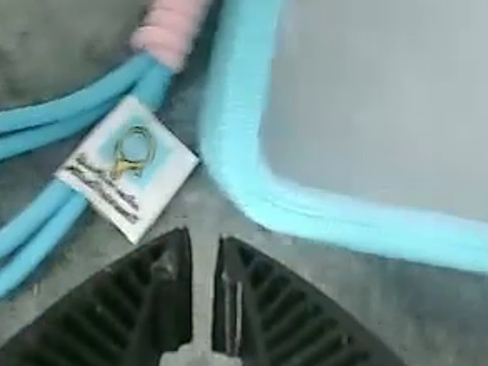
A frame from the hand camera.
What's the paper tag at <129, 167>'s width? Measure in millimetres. 29 millimetres
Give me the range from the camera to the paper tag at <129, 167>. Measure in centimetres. 20.8 centimetres
